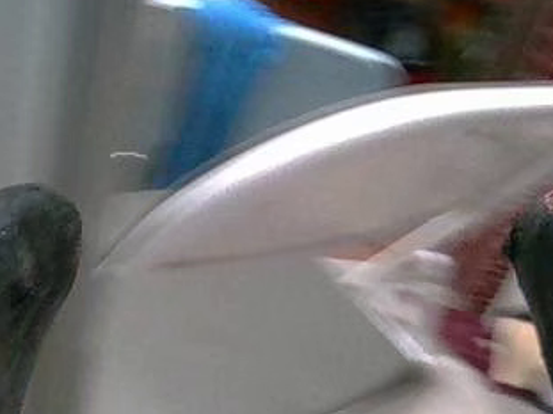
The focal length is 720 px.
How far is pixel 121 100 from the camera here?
34.2 cm

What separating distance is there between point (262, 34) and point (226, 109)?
3.78 inches

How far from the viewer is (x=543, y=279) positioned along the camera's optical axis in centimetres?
9.3

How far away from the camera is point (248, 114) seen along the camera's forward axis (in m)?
0.860

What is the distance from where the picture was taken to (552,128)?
0.455 metres

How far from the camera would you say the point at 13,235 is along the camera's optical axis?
81 millimetres

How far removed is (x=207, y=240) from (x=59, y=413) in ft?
0.558

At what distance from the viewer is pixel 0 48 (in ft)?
1.015

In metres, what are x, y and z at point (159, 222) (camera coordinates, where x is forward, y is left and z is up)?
(0.367, 0.060, -0.008)

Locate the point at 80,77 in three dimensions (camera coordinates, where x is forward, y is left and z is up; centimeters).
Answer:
(33.6, 9.3, 6.2)

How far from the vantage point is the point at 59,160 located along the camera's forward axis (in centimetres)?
35.6

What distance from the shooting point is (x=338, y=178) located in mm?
371

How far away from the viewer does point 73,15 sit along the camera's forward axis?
1.055 ft

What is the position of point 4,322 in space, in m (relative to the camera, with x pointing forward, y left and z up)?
(0.076, 0.029, -0.012)
